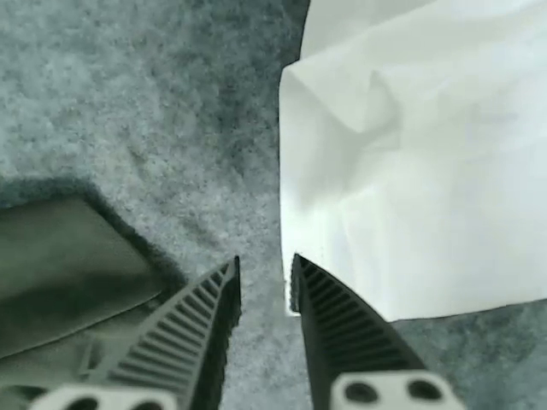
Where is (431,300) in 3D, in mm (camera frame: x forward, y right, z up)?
(179, 73, -44)

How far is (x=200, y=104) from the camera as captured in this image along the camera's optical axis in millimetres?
129

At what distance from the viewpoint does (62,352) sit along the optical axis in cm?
13.7

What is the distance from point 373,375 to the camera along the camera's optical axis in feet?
0.253

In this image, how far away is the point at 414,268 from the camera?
0.170 m

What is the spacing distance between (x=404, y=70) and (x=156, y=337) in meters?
0.111

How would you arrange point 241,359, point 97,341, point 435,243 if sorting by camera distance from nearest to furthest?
point 97,341, point 435,243, point 241,359

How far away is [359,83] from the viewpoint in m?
0.130

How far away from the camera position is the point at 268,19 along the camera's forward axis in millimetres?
119

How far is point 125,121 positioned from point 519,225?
161 mm

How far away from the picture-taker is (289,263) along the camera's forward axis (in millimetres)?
163

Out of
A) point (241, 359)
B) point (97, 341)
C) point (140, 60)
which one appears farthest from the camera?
point (241, 359)

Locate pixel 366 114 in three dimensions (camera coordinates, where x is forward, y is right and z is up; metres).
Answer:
(0.135, 0.033, 0.032)

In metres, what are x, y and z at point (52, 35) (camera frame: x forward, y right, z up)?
(0.116, -0.066, 0.051)

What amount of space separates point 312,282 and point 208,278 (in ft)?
0.102

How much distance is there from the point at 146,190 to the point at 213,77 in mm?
48

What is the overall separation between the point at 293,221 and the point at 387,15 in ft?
0.257

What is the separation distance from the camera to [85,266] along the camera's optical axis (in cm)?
14.0

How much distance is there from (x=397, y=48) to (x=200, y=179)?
80 mm

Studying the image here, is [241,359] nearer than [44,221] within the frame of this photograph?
No

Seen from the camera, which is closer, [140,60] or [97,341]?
[140,60]

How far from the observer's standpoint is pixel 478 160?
148 mm
